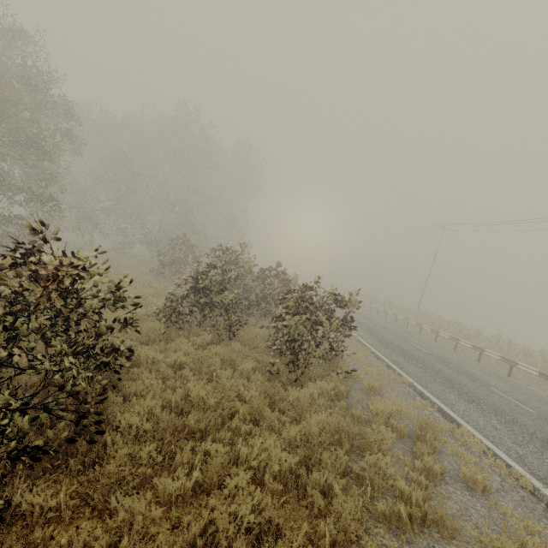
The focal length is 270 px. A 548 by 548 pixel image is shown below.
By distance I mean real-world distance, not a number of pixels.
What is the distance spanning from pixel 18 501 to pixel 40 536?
0.47 metres

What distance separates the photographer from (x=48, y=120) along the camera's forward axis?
14.2 metres

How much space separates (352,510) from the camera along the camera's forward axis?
3529mm

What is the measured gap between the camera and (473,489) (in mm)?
4906

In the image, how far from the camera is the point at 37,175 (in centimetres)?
1525

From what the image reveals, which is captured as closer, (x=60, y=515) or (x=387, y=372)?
(x=60, y=515)

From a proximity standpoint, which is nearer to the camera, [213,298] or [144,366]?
[144,366]

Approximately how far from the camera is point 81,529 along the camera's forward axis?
3031 mm

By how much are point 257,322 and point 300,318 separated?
6.23m

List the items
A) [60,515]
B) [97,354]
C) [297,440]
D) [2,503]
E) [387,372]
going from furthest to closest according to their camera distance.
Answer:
[387,372] > [297,440] > [97,354] > [60,515] > [2,503]

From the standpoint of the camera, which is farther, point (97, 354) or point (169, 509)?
point (97, 354)

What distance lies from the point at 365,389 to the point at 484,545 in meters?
4.33

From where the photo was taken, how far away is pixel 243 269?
1314cm

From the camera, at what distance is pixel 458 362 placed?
45.9 feet

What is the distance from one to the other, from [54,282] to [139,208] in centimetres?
2933

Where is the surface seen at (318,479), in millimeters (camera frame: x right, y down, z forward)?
(651, 3029, 4047)

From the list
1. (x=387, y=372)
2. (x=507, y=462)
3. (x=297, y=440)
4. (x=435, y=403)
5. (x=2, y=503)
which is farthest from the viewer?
(x=387, y=372)

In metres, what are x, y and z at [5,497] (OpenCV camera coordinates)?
(-2.88, 2.39, 2.94)

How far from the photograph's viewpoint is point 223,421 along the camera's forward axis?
5527 mm

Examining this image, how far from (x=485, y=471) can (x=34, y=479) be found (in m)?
7.49

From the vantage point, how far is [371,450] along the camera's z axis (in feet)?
16.5

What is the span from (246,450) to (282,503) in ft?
2.80

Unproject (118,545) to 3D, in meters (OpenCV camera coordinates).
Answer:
(-1.68, 2.93, 2.96)
